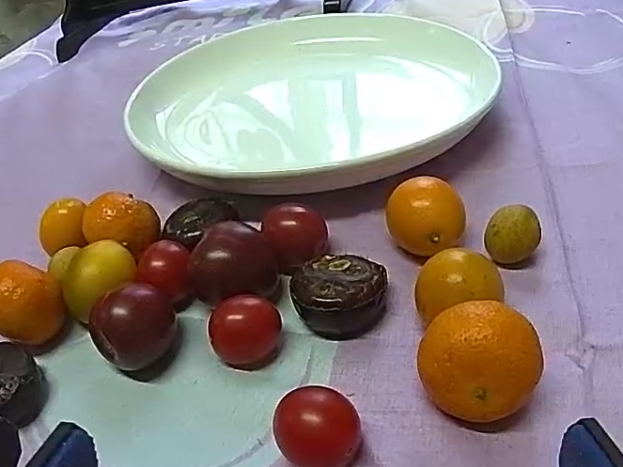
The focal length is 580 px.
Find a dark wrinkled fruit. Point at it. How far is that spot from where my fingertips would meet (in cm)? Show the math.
Where the fingertips would meet: pixel (335, 423), depth ≈ 12.9 cm
Dark wrinkled fruit: pixel (339, 295), depth ≈ 23.7 cm
Ahead = object depth - fingertip depth = 23.7 - 12.9 = 10.8 cm
Right of the fingertips ≈ 0.3 cm
Down from the fingertips ≈ -2.3 cm
Distance = √(ahead² + right² + down²) = √(10.8² + 0.3² + (-2.3)²) = 11.0 cm
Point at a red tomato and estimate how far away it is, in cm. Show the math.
Position in the image: (319, 430)
Edge pixels: (272, 430), (360, 430)
Apparent size = 360 - 272 = 88 px
Actual size ≈ 3.0 cm
Distance = focal length × actual size / apparent size = 580 × 3.0 / 88 = 19.8 cm
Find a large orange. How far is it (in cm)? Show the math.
Position in the image: (480, 350)
Edge pixels: (450, 414), (509, 306)
Apparent size = √((509 - 450)² + (414 - 306)²) = 123 px
Actual size ≈ 4.3 cm
Distance = focal length × actual size / apparent size = 580 × 4.3 / 123 = 20.3 cm
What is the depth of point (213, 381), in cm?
23.6
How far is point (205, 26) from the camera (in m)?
0.582
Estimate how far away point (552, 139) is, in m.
0.334
